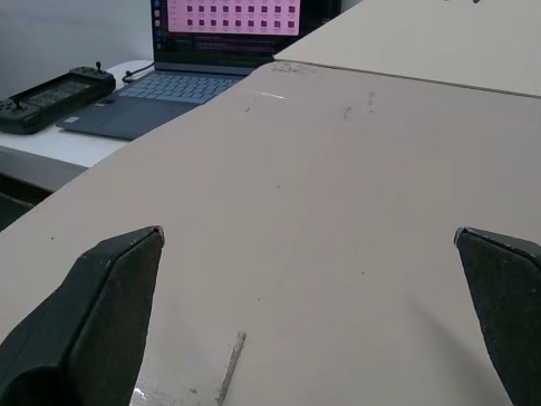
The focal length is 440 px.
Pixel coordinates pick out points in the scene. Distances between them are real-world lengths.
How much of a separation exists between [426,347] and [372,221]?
5.9 cm

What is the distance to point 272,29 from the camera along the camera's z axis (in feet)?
2.273

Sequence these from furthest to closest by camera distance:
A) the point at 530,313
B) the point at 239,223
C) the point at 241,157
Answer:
the point at 241,157, the point at 239,223, the point at 530,313

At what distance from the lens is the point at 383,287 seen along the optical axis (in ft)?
0.467

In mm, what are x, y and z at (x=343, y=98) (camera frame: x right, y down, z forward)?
(45, -64, 273)

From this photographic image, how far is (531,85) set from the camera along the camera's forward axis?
27.3 centimetres

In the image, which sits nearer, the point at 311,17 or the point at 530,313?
the point at 530,313

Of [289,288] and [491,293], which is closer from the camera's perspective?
[491,293]

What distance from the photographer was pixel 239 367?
12.1 cm

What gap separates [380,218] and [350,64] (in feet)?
0.601

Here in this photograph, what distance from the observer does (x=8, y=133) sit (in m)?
0.614

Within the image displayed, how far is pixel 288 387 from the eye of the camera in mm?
115

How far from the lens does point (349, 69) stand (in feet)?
1.033

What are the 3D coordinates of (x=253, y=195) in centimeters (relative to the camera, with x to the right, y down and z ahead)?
(-0.7, -0.3, 18.9)

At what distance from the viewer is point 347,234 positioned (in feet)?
0.541

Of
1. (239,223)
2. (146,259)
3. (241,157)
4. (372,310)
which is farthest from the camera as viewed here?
(241,157)

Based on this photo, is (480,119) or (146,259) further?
(480,119)

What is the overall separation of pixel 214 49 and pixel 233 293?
67.4 cm

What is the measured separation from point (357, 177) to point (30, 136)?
550 millimetres

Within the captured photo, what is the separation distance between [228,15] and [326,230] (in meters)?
0.635

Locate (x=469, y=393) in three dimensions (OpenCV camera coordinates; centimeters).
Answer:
(5.0, 4.8, 10.8)

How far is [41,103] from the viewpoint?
0.636m

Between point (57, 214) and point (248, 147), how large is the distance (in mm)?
95
